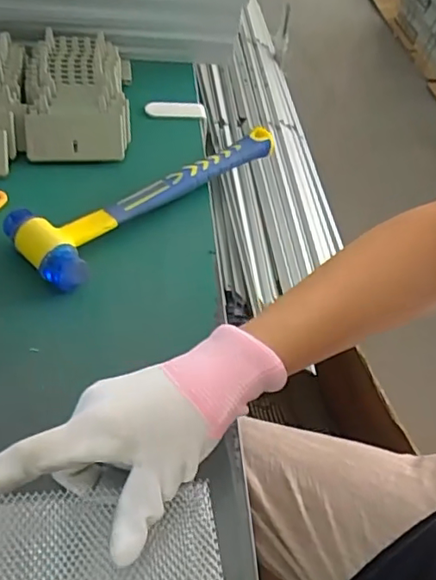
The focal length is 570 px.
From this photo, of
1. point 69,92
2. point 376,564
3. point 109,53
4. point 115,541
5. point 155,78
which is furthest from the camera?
point 155,78

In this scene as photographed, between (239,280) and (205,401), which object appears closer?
(205,401)

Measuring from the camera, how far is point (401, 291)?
36.3cm

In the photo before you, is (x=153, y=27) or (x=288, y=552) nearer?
(x=288, y=552)

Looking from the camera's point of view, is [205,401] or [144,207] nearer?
[205,401]

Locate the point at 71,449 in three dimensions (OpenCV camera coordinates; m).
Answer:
(-0.070, 0.077, 0.267)

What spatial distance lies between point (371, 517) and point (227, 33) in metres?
0.52

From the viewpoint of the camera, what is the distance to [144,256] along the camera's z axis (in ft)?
1.48

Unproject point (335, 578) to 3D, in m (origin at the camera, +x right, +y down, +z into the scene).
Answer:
(0.099, 0.244, 0.470)

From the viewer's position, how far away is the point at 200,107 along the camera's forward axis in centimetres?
59.9

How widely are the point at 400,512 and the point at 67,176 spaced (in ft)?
1.36

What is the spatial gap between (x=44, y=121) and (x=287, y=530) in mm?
419

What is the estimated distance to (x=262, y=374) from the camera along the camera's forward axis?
0.30m

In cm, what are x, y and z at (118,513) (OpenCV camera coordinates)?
(-5.0, 11.1, 27.6)

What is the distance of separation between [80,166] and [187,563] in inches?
14.12

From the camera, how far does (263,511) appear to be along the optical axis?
0.51m

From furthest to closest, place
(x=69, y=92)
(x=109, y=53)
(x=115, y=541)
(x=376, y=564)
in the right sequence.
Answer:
(x=109, y=53)
(x=69, y=92)
(x=376, y=564)
(x=115, y=541)

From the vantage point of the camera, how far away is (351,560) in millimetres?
469

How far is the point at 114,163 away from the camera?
0.53 meters

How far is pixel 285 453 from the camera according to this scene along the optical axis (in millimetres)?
524

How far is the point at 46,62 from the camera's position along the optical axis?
55.6 centimetres

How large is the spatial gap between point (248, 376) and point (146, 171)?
31.3 centimetres

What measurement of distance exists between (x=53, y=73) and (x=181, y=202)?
7.51 inches
